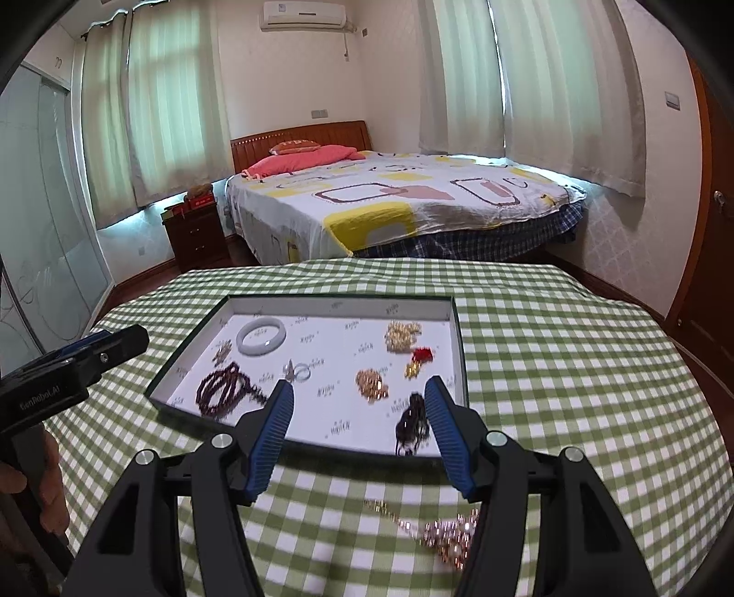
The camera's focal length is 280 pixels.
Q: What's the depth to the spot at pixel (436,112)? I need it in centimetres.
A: 160.8 centimetres
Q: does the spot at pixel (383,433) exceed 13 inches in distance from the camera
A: no
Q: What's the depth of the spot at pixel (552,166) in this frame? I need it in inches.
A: 42.7 inches
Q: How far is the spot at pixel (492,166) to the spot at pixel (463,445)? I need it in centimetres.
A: 174.4 centimetres
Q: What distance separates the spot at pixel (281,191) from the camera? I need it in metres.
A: 0.961 metres
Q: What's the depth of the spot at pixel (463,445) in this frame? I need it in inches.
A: 2.9 inches
